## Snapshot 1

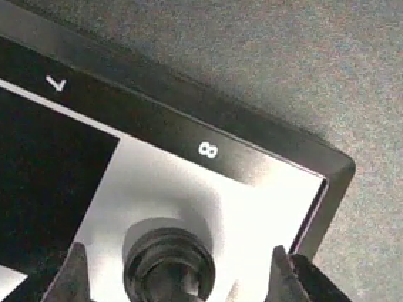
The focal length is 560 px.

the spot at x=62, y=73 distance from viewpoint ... 3.9 in.
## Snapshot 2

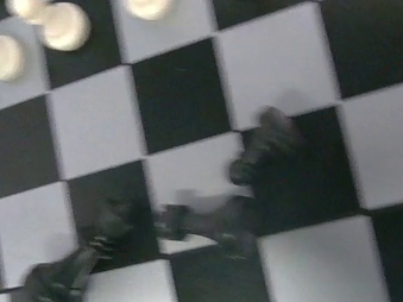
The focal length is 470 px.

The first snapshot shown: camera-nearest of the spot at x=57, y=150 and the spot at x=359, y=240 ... The spot at x=57, y=150.
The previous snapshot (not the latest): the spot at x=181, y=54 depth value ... 4.7 in.
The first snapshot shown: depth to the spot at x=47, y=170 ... 4.1 in.
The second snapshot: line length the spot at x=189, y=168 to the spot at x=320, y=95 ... 1.8 in.
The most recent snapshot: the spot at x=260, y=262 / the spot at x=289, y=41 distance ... 2.6 in.
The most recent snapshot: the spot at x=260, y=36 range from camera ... 5.6 in.
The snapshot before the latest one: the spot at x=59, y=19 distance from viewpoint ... 4.4 in.
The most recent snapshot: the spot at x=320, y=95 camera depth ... 5.3 in.
